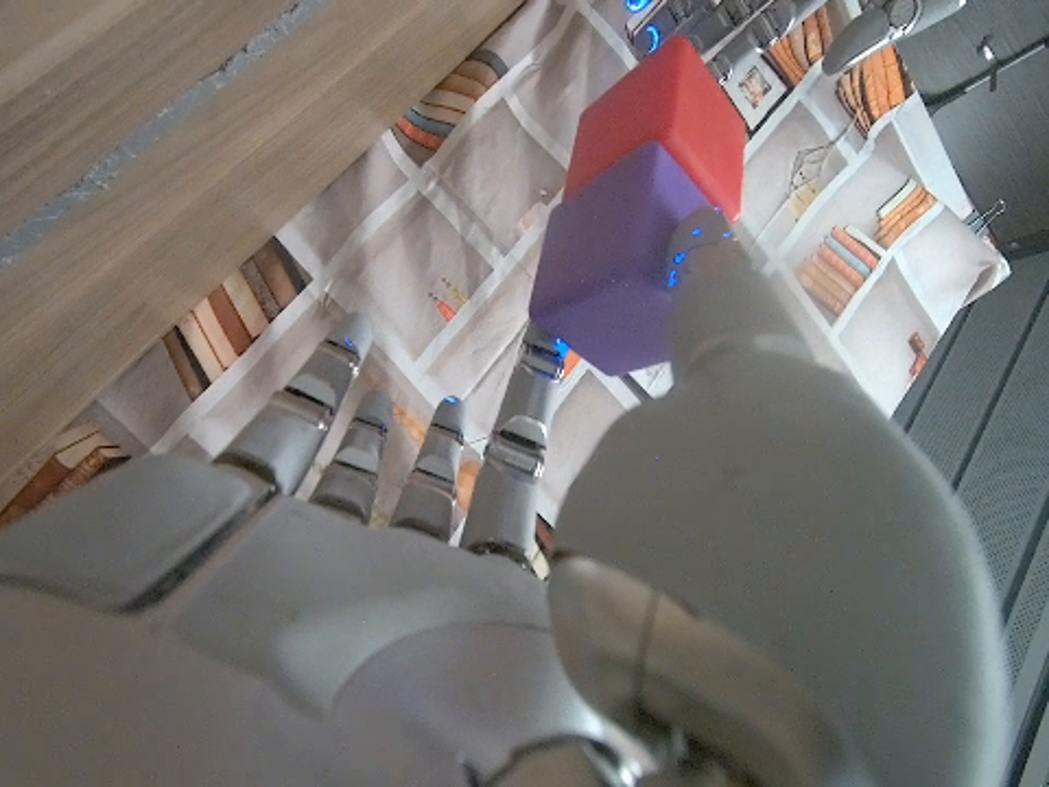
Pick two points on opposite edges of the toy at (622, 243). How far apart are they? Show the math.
Physical size ≈ 8.9 cm
Opposite edges: (573, 348), (706, 68)
Size in pixels = √((706 - 573)² + (348 - 68)²) = 310 px
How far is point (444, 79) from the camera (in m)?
0.613
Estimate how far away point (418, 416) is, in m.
0.576
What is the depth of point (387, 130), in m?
0.594
